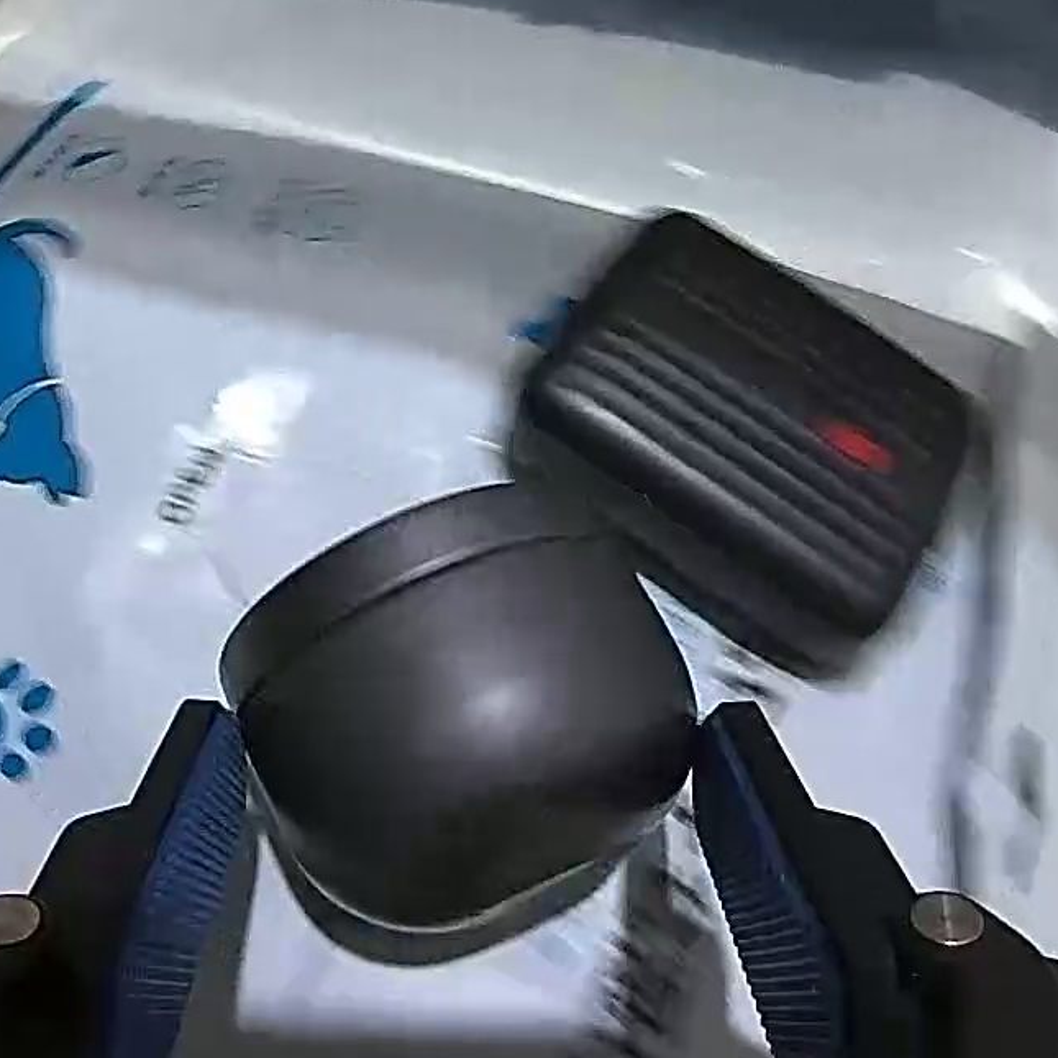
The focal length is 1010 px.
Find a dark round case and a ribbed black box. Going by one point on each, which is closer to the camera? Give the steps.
Dark round case: pixel (465, 735), depth: about 9.5 cm
Ribbed black box: pixel (743, 440), depth: about 16.2 cm
Depths: 9.5 < 16.2
Answer: dark round case
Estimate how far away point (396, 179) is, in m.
0.217
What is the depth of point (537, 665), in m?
0.099
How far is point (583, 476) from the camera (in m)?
0.169
